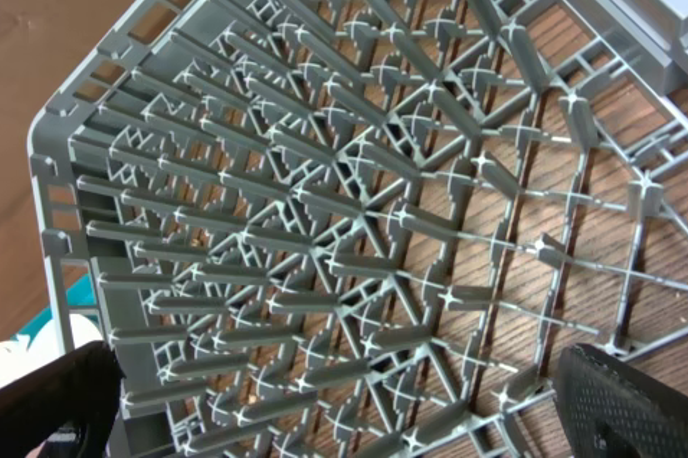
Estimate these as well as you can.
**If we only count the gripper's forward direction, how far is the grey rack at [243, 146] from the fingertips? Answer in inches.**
roughly 13.3in

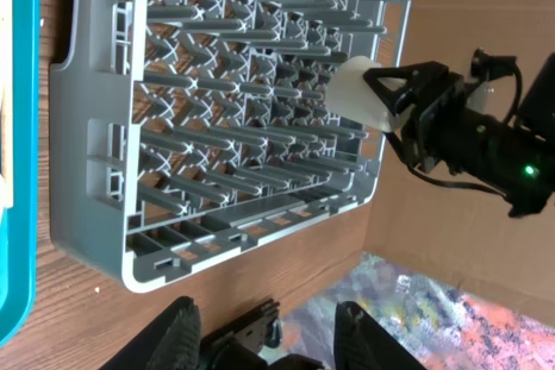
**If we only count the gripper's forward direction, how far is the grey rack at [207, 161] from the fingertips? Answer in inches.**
roughly 13.1in

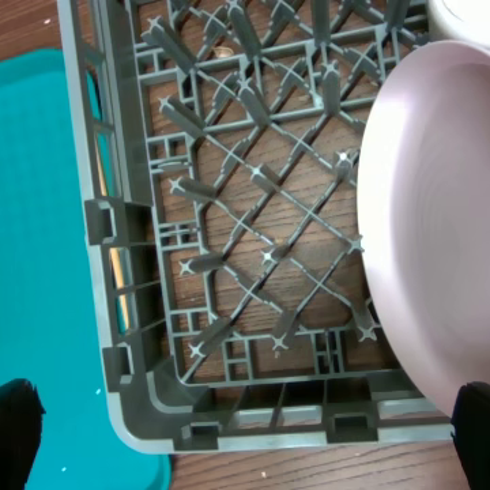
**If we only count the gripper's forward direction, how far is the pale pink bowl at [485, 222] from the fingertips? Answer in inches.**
roughly 5.1in

